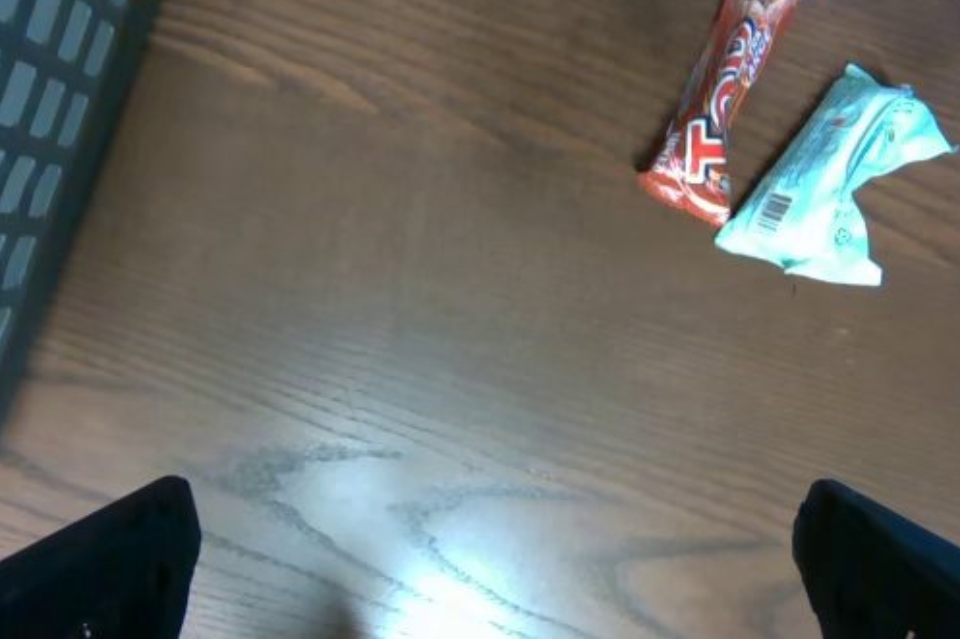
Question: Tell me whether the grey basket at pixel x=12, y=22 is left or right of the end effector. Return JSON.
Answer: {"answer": "left"}

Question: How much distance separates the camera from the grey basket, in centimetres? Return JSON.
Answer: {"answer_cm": 23.7}

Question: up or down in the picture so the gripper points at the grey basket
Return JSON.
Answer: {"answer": "up"}

